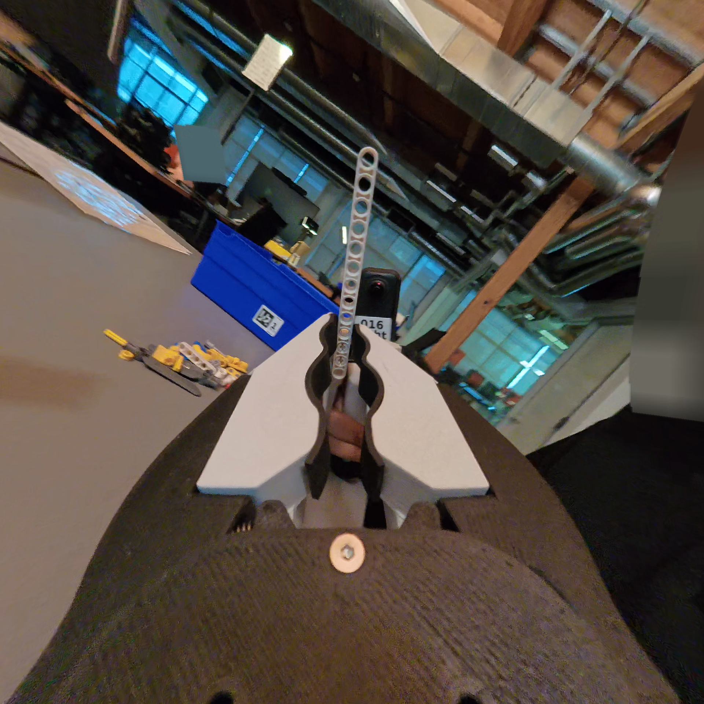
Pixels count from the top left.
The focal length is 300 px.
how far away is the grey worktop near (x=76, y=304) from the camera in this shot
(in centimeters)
22.8 cm
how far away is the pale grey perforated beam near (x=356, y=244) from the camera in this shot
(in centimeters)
11.3 cm
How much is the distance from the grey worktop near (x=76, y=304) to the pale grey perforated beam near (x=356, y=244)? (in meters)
0.243 m
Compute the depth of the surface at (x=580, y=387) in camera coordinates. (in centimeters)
300.4 cm
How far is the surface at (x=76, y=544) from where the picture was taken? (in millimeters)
111 mm
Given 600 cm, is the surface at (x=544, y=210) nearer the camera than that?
Yes
